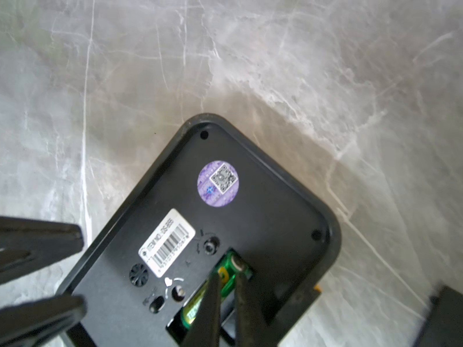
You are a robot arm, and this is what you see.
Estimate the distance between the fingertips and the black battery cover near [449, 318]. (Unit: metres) 0.125 metres.
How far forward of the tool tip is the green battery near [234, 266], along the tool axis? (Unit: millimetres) 6 millimetres.
